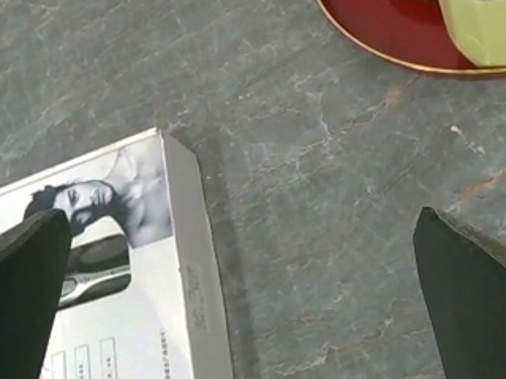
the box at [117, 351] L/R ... Left.
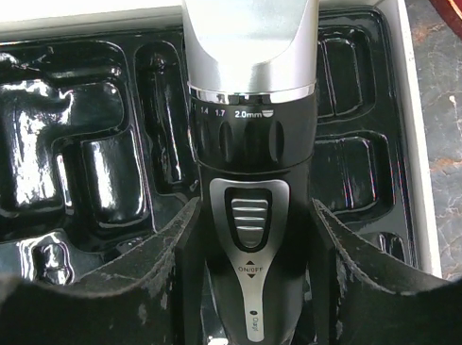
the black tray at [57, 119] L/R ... Left.
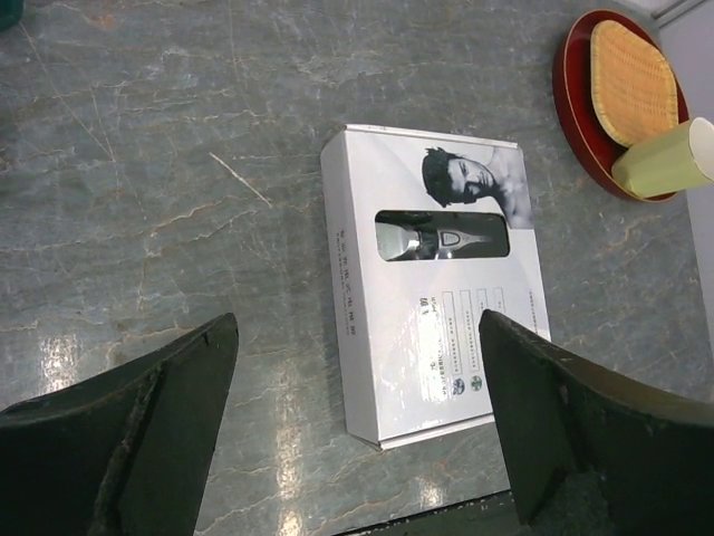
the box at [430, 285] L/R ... Right.
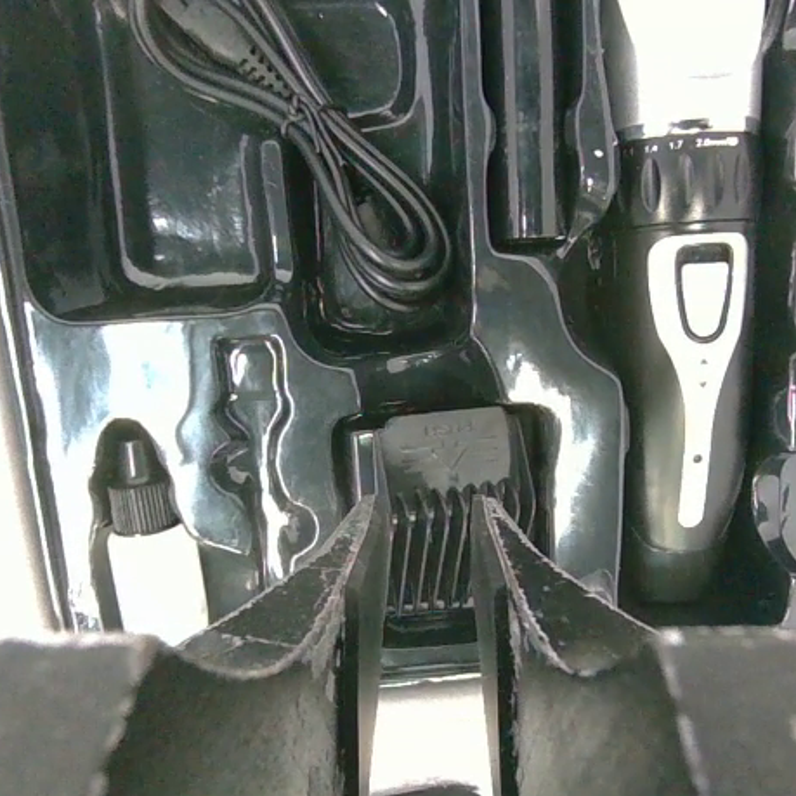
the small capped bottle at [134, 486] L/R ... Left.
